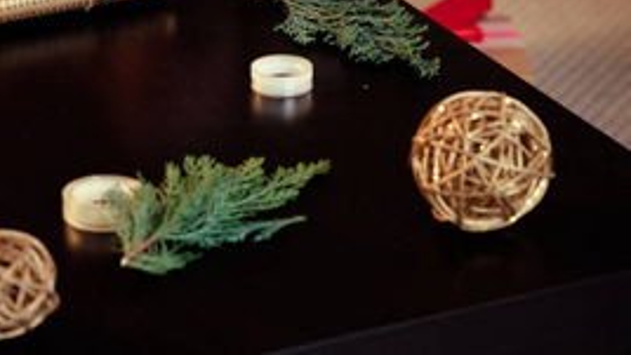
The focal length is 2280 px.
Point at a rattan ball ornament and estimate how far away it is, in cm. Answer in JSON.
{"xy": [481, 161], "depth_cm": 113.9}
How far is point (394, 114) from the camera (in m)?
1.284
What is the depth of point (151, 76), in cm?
133.9
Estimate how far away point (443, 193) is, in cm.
114.8
